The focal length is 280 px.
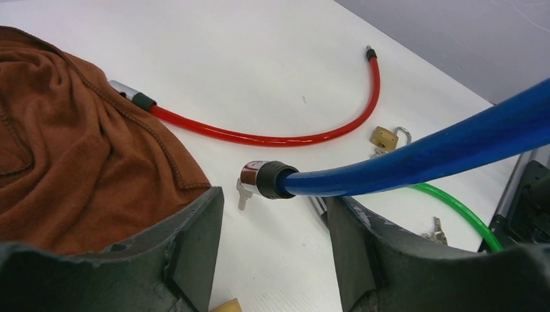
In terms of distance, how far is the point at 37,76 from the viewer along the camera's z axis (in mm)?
318

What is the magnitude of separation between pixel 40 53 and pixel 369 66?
20.24 inches

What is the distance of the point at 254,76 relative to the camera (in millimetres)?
448

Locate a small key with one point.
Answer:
[243,194]

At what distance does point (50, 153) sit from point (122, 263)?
30.7 cm

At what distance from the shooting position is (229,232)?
284 millimetres

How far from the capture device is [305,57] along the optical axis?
1.694 feet

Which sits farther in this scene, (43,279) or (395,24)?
(395,24)

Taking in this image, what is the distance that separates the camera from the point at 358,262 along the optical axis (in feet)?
0.29

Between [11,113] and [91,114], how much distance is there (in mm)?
87

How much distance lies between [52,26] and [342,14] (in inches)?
22.67

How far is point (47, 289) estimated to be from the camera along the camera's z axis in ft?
0.13

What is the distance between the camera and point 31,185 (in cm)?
24.7

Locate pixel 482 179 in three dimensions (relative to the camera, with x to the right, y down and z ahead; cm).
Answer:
(31.2, 3.4, 42.7)

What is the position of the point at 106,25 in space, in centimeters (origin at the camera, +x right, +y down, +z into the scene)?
(-27.4, -20.8, 43.9)

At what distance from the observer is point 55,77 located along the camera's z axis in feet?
1.04

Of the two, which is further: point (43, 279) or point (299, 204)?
point (299, 204)

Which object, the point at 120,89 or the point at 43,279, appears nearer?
the point at 43,279
